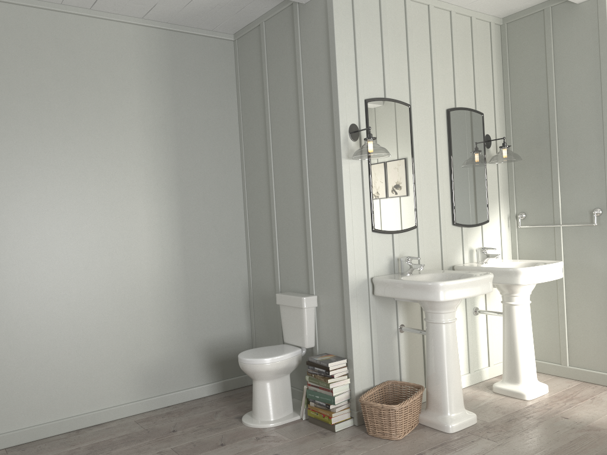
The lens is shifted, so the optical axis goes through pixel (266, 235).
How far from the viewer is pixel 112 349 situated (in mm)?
3571

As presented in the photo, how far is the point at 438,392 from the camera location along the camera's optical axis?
10.2ft

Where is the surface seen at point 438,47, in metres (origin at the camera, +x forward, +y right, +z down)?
(3.72, 1.22, -1.34)

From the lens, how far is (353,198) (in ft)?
10.6

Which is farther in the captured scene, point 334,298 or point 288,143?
point 288,143

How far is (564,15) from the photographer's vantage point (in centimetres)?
375

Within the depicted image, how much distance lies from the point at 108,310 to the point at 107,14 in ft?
6.63

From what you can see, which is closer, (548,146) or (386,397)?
(386,397)

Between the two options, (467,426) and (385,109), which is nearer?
(467,426)

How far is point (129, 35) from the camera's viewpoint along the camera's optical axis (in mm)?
3673

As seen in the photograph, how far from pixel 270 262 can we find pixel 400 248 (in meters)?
0.98

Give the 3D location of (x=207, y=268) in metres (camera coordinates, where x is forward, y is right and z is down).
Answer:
(3.98, -0.45, 0.25)

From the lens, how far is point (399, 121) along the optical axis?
3.46m

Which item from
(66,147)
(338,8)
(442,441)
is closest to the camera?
(442,441)

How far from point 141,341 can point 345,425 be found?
4.94ft

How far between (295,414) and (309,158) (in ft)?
5.51

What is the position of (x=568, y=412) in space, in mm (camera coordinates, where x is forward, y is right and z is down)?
(3233, 1862, 1092)

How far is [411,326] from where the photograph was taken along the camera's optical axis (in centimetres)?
351

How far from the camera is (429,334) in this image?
316 centimetres

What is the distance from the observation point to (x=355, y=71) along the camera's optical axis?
129 inches

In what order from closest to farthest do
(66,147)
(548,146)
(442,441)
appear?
(442,441) < (66,147) < (548,146)

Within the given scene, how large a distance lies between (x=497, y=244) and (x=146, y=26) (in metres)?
3.10

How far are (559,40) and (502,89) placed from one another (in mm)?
505
